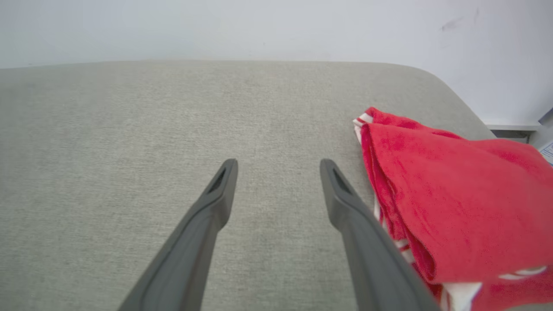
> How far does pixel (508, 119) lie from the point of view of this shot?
66.9 centimeters
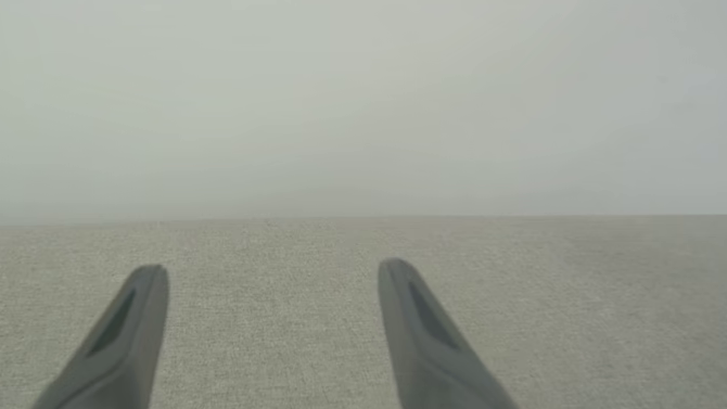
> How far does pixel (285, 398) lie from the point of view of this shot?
25.8 centimeters
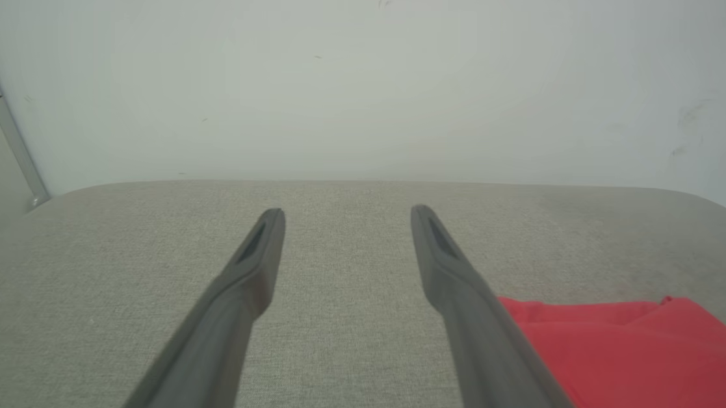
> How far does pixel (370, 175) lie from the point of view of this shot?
68.7 centimeters
